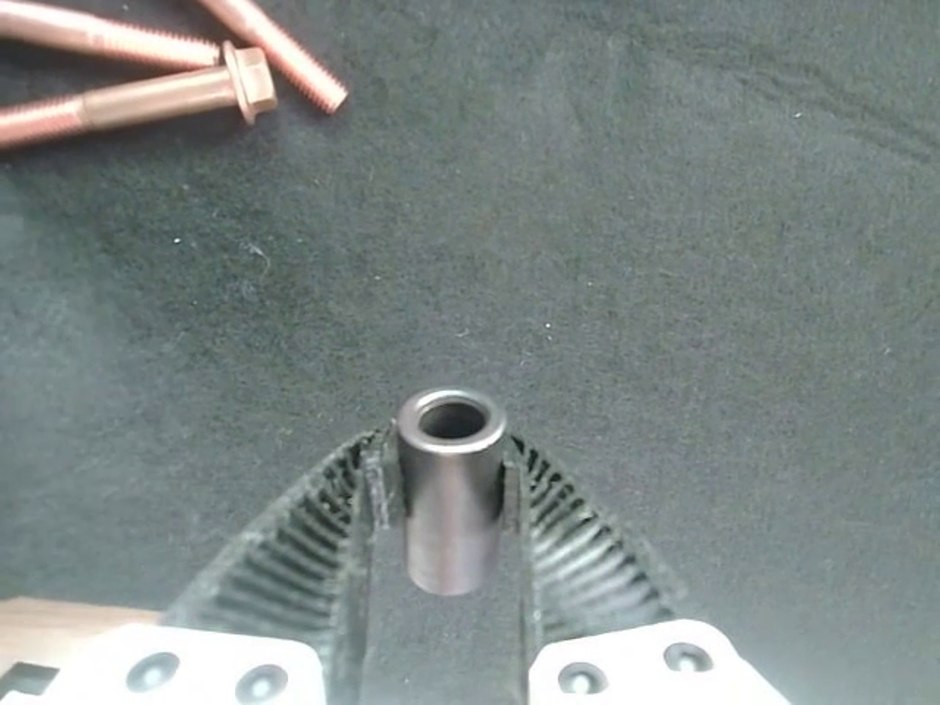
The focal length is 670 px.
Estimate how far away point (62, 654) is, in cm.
18.0
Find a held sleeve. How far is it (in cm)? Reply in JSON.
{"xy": [451, 507], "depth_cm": 12.1}
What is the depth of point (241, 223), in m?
0.190
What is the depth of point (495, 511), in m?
0.126
